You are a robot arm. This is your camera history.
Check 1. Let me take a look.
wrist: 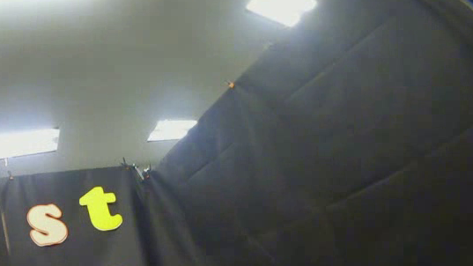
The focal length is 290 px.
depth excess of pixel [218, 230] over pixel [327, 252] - 34.4 cm
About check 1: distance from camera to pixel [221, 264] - 94.0 cm
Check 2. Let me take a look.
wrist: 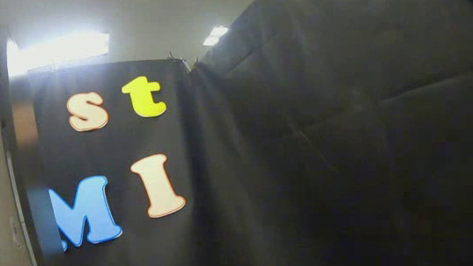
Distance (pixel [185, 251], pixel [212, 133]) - 60.7 cm
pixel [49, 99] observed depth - 116.2 cm
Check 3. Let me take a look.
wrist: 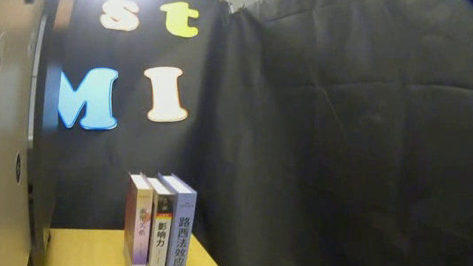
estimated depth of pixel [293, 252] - 82.7 cm
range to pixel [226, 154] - 114.7 cm
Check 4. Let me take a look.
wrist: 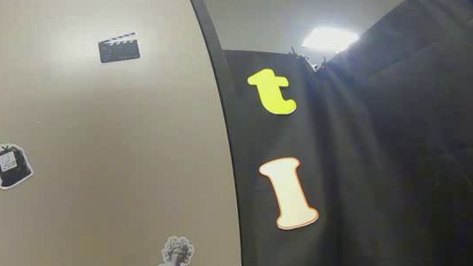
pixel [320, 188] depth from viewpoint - 111.2 cm
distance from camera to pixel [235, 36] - 154.4 cm
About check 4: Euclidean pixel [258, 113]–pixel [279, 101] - 15.2 cm
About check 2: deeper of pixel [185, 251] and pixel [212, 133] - pixel [212, 133]
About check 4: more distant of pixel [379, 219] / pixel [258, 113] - pixel [258, 113]
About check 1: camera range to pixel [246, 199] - 91.4 cm
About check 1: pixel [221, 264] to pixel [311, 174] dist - 53.1 cm
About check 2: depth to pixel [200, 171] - 126.7 cm
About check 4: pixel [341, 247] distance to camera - 99.3 cm
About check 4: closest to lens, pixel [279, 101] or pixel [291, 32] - pixel [279, 101]
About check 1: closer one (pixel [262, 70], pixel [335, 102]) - pixel [335, 102]
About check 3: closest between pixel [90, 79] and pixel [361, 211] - pixel [361, 211]
